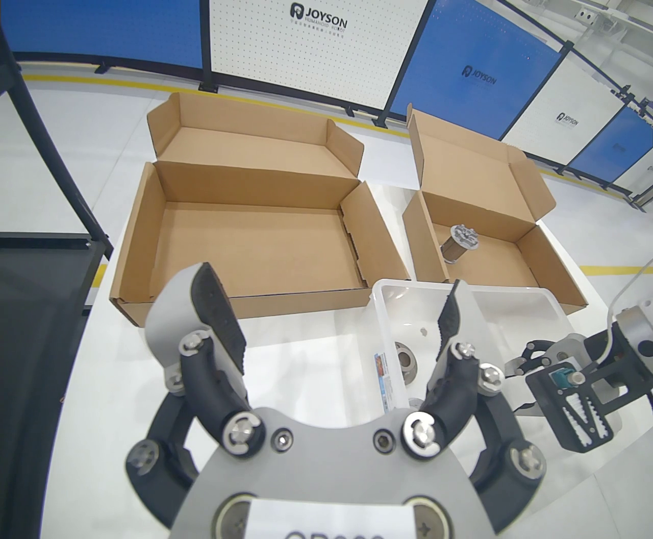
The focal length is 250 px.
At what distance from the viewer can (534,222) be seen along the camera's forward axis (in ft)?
1.680

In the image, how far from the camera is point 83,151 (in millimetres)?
1119

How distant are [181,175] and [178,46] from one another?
1806 mm

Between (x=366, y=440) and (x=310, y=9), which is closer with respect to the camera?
(x=366, y=440)

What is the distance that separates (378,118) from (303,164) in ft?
6.240

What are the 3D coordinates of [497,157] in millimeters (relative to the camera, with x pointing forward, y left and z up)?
(602, -441, 288)

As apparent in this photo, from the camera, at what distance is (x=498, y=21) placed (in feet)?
4.918

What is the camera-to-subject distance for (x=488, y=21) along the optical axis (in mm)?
1499

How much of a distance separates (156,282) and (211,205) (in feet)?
0.496

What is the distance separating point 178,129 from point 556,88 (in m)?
2.993

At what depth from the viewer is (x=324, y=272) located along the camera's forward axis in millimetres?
375

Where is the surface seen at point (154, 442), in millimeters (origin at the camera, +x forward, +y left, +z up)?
(68, 50, -51)

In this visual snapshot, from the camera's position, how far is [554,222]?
1.969 meters

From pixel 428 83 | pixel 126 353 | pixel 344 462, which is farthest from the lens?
pixel 428 83

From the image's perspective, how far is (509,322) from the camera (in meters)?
0.385

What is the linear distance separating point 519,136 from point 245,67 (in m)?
2.496

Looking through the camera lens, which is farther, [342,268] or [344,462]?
[342,268]

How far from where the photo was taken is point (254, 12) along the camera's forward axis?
1350mm

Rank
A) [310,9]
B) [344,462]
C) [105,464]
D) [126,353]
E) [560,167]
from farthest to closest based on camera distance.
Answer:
[560,167]
[310,9]
[126,353]
[105,464]
[344,462]

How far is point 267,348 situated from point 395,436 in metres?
0.253

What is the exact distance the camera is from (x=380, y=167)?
5.368ft

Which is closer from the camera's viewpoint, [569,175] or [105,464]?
[105,464]

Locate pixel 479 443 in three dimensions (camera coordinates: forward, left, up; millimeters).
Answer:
(298, -198, -221)
